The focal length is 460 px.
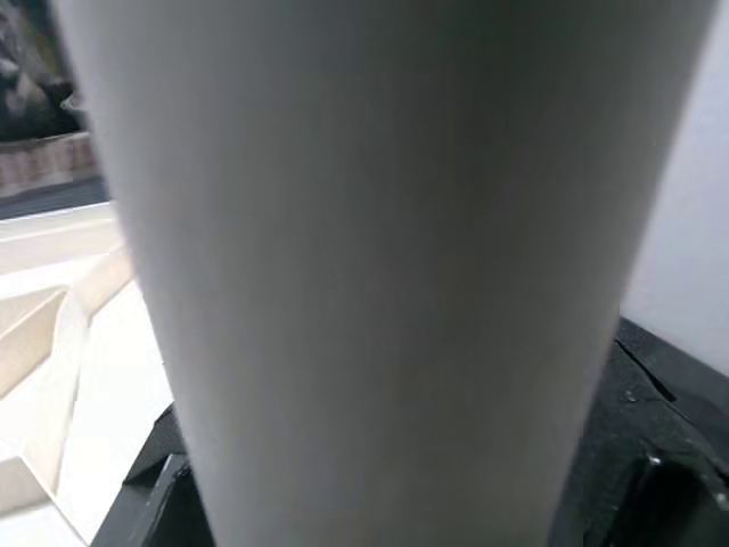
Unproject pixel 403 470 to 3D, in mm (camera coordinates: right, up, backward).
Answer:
(5, -22, -52)

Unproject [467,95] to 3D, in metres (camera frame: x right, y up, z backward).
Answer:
(0.008, 0.014, -0.036)

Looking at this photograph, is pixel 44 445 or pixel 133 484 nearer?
pixel 133 484

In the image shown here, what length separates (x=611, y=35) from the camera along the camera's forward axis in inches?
1.38

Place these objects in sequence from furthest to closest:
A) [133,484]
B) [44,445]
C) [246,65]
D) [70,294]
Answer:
[70,294]
[44,445]
[133,484]
[246,65]

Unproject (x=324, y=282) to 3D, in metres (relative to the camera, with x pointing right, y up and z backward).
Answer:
(-0.004, -0.001, -0.043)

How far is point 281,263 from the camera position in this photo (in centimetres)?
4.2

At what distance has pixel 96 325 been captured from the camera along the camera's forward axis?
1.062ft

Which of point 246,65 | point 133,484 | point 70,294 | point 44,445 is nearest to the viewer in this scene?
point 246,65

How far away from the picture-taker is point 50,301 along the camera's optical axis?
1.059 ft

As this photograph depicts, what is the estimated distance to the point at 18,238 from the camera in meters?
0.415

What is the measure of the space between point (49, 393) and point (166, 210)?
0.289m

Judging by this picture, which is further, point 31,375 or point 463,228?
point 31,375

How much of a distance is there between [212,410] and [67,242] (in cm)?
44.9

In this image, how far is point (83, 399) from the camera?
0.263 metres

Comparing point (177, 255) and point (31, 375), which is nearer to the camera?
point (177, 255)

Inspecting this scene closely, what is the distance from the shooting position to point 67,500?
217 millimetres

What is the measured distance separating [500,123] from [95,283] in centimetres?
38.2

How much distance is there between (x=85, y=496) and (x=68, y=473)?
0.69 inches

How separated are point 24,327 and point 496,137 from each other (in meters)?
0.355

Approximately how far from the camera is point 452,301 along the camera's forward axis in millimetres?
43

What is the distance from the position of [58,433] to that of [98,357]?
65 millimetres

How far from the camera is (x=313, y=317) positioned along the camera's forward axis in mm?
44
